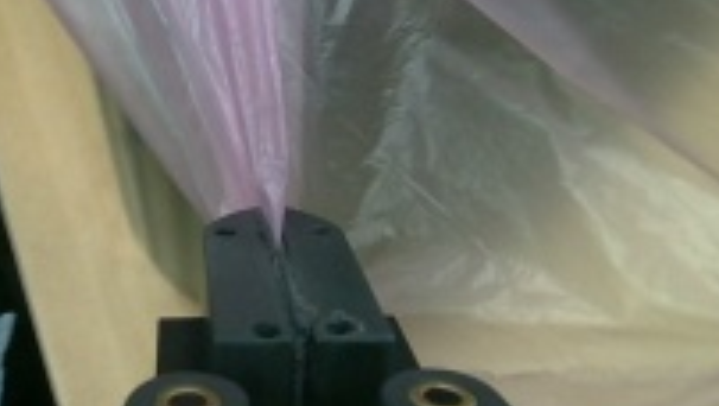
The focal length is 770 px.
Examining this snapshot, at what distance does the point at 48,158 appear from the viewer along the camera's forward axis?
0.297m

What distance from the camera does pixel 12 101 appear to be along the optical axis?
309mm

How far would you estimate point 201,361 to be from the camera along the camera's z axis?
86mm

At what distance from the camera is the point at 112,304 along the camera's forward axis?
10.56 inches

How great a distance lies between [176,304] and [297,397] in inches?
7.95

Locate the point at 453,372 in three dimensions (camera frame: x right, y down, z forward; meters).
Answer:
(0.009, 0.017, 0.079)

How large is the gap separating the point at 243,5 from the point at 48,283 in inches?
6.89

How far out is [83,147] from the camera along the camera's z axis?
0.304 m

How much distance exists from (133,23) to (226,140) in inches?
1.36

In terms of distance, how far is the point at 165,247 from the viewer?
0.286 m

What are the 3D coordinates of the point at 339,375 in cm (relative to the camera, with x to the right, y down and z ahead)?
(-0.2, 1.8, 8.1)

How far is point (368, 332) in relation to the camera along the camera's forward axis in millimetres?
83

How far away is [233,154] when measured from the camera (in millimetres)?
137

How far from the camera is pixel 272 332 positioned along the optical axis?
0.273 feet

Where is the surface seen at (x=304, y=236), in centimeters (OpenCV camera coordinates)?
(-0.8, 0.5, 11.2)
